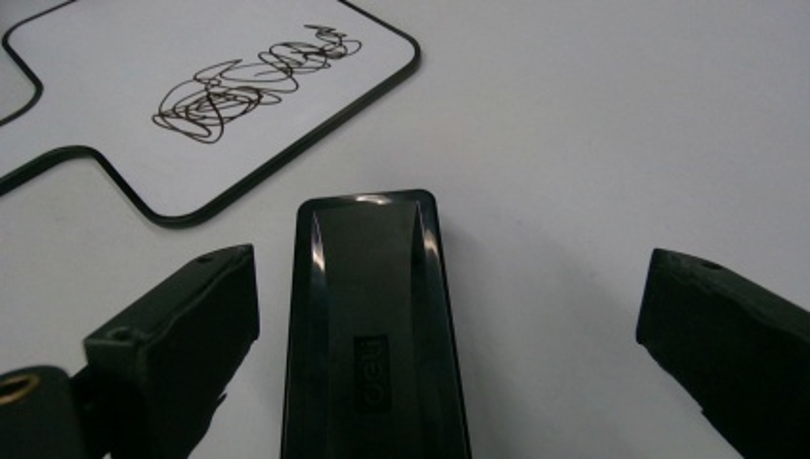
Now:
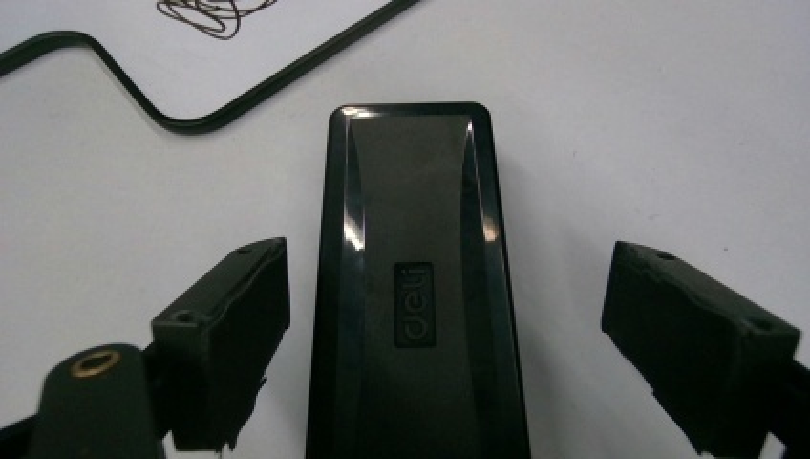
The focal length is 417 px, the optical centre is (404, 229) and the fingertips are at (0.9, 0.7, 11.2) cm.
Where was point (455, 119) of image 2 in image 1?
[405, 205]
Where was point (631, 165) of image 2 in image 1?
[571, 229]
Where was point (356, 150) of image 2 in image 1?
[320, 237]
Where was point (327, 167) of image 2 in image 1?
[295, 253]
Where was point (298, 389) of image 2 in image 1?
out of view
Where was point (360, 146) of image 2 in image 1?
[323, 233]
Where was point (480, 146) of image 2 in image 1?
[427, 227]
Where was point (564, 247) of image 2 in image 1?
[515, 308]
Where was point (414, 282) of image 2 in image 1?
[372, 353]
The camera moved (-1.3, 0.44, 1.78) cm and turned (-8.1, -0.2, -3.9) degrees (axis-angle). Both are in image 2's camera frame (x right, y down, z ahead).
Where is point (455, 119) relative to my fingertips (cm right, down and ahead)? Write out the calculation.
Same point in image 1: (405, 205)
Lens distortion: small
With the camera's turn undone = (405, 205) rotated by (8.1, 0.2, 3.9) degrees = (410, 145)
Shift in x = 410 - 455 = -45 px
Pixels from centre = 410 - 404 = 6 px
Depth = (focal length * move right - pixels from centre * move ahead) / shift = (417 * (-1.3) - 6 * 1.78) / (-45) = (-542.1 - 10.68) / (-45) = -552.78 / (-45) = 12.3 cm
Right of the camera = (x - centre x) * depth / focal length = (455 - 404) * 12.3 / 417 = 1.5 cm
Down from the camera = (y - centre y) * depth / focal length = (119 - 229) * 12.3 / 417 = -3.2 cm
From the fingertips = (right, down, depth) - fingertips = (1.5, -3.2, 12.3) - (0.9, 0.7, 11.2) = (0.6, -3.9, 1.1) cm
Between the fingers? no
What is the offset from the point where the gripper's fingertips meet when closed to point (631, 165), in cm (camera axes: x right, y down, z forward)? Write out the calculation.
Same point in image 1: (571, 229)
Lens distortion: small
With the camera's turn undone = (571, 229) rotated by (8.1, 0.2, 3.9) degrees = (576, 181)
Shift in x = 576 - 631 = -55 px
Pixels from centre = 576 - 404 = 172 px
Depth = (focal length * move right - pixels from centre * move ahead) / shift = (417 * (-1.3) - 172 * 1.78) / (-55) = (-542.1 - 306.16) / (-55) = -848.26 / (-55) = 15.4 cm
Right of the camera = (x - centre x) * depth / focal length = (631 - 404) * 15.4 / 417 = 8.4 cm
Down from the camera = (y - centre y) * depth / focal length = (165 - 229) * 15.4 / 417 = -2.4 cm
From the fingertips = (right, down, depth) - fingertips = (8.4, -2.4, 15.4) - (0.9, 0.7, 11.2) = (7.5, -3.1, 4.2) cm
Between the fingers? no
